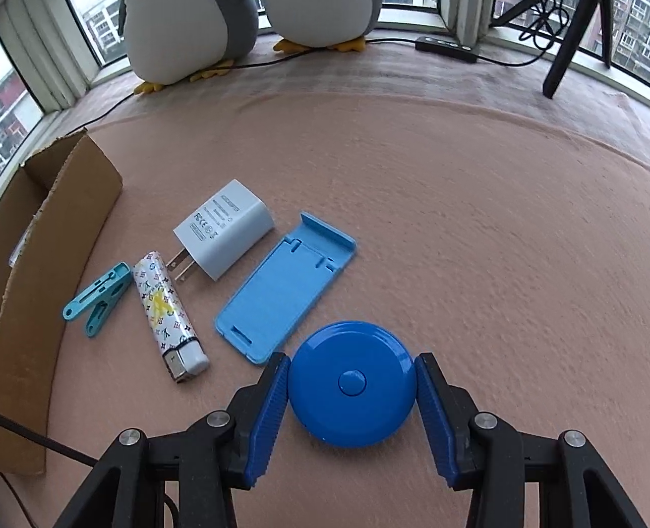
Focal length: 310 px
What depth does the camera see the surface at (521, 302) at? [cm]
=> 13.5
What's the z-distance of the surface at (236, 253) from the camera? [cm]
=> 16.2
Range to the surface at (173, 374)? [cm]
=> 13.6
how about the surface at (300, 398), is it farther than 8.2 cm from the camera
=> Yes
